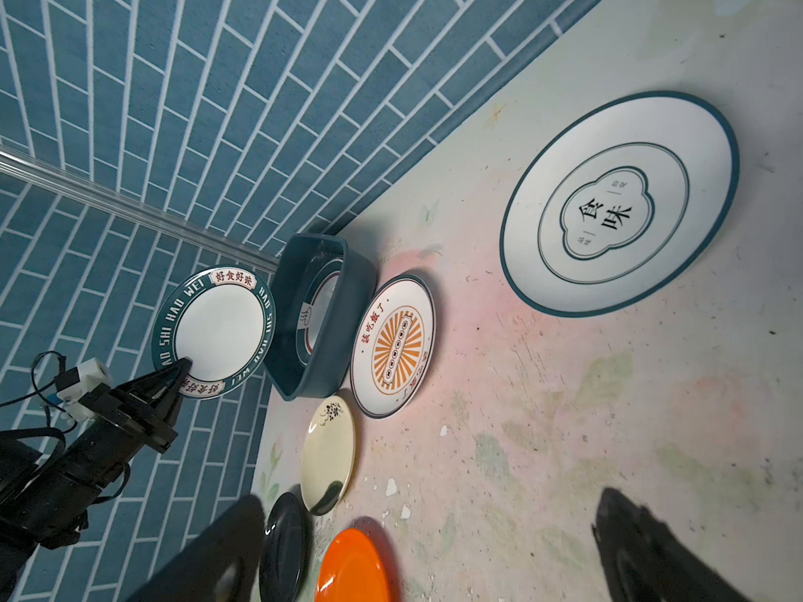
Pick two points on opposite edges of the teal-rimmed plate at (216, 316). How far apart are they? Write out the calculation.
Real size ≈ 16.1 cm
Edge pixels: (174, 290), (256, 369)
Size in pixels = √((256 - 174)² + (369 - 290)²) = 114 px
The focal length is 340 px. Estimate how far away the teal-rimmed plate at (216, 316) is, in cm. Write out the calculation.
Distance from the camera = focal length × real size / size in pixels = 340 × 16.1 / 114 = 48.0 cm
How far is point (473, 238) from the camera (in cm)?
41.1
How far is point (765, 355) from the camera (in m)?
0.194
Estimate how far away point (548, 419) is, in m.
0.278
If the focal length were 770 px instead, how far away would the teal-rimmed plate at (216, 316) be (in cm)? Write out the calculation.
Distance from the camera = focal length × real size / size in pixels = 770 × 16.1 / 114 = 108.7 cm
